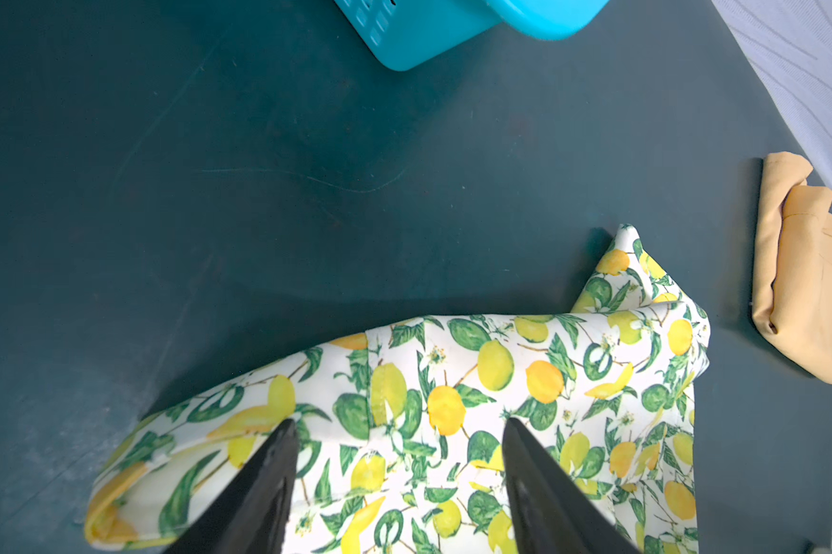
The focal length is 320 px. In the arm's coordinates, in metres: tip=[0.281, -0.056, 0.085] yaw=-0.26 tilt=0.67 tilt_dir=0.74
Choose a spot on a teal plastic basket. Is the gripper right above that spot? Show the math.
Teal plastic basket: at (411, 21)
Going straight down, the gripper lands at: (359, 405)
Offset right in the image ~ 0.021 m
Offset up in the image ~ 0.152 m
Image right, in the arm's axes = (cos(yaw), sin(yaw)) = (cos(-0.26), sin(-0.26)) = (0.966, -0.257)
Image up, in the arm's axes = (-sin(yaw), cos(yaw)) = (0.257, 0.966)
Move = offset right * image right + offset up * image up = 0.021 * (0.966, -0.257) + 0.152 * (0.257, 0.966) = (0.059, 0.141) m
Goal = tip + move = (0.281, -0.056) + (0.059, 0.141) = (0.340, 0.085) m
Distance to move = sqrt(0.059**2 + 0.141**2) = 0.153 m
Lined up (within 0.02 m)? 0.153 >= 0.02, so no
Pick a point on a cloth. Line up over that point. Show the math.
Cloth: at (401, 396)
Going straight down, the gripper lands at: (359, 405)
Offset right in the image ~ 0.020 m
Offset up in the image ~ 0.000 m
Image right, in the arm's axes = (cos(yaw), sin(yaw)) = (cos(-0.26), sin(-0.26)) = (0.966, -0.257)
Image up, in the arm's axes = (-sin(yaw), cos(yaw)) = (0.257, 0.966)
Move = offset right * image right + offset up * image up = 0.020 * (0.966, -0.257) + 0.000 * (0.257, 0.966) = (0.019, -0.005) m
Goal = tip + move = (0.281, -0.056) + (0.019, -0.005) = (0.300, -0.061) m
Distance to move = sqrt(0.019**2 + (-0.005)**2) = 0.01965 m
Lined up to begin with (within 0.02 m)? 0.01965 < 0.02, so yes
